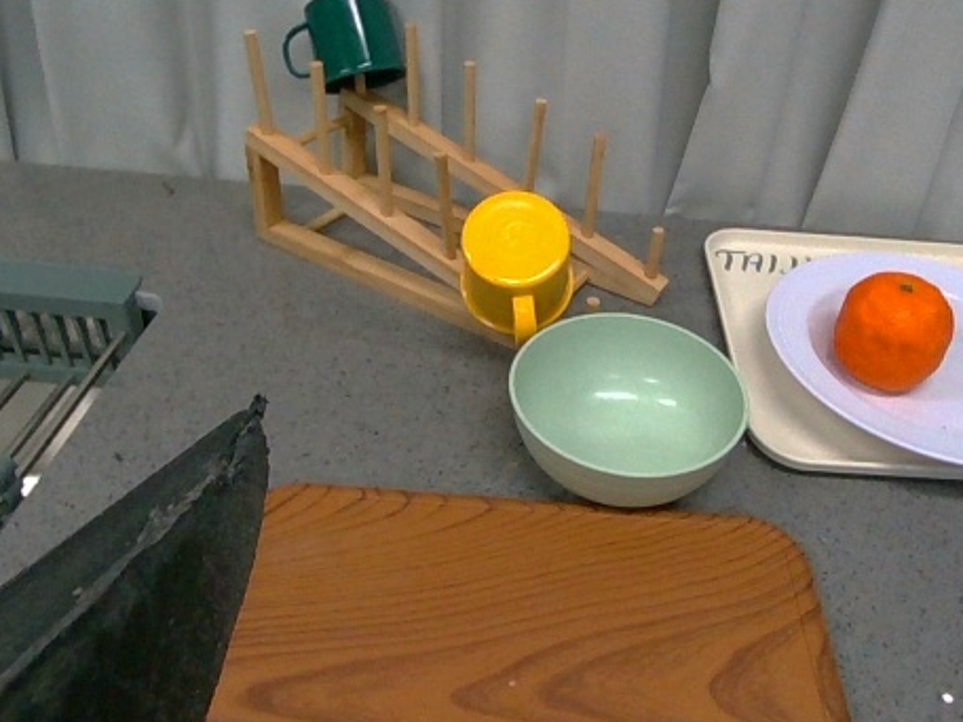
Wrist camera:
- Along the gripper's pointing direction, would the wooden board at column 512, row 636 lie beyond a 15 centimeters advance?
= yep
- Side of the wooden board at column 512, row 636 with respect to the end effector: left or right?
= left
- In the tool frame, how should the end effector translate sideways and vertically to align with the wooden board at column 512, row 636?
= 2.0 centimeters to the left, then 27.4 centimeters down
